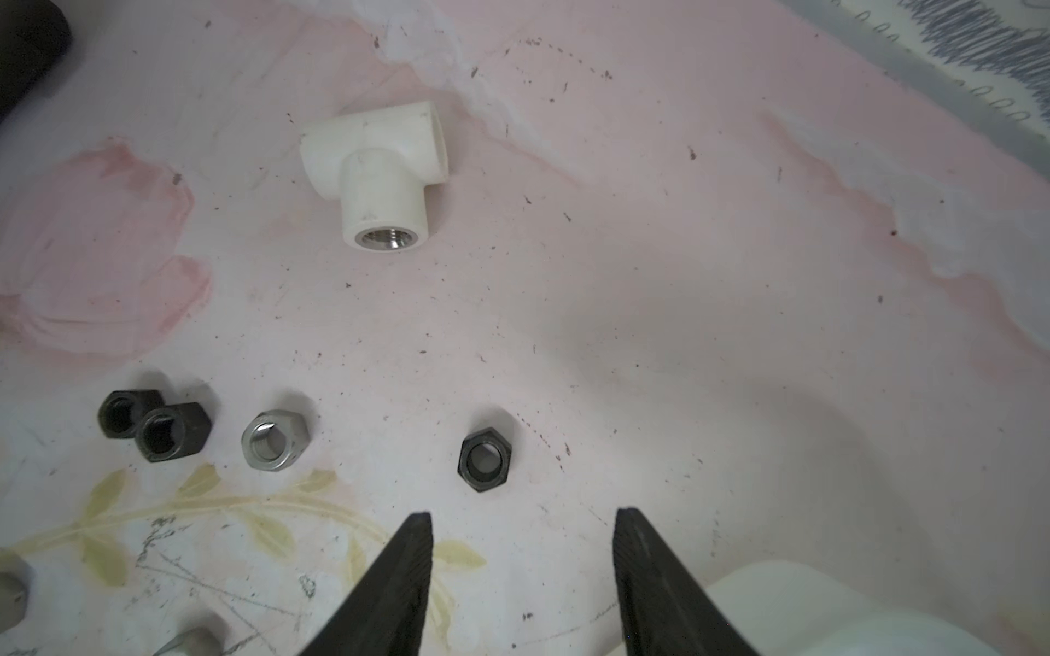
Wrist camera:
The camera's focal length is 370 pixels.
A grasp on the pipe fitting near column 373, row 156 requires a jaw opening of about 6.6 cm.
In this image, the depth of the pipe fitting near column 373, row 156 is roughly 17.4 cm.
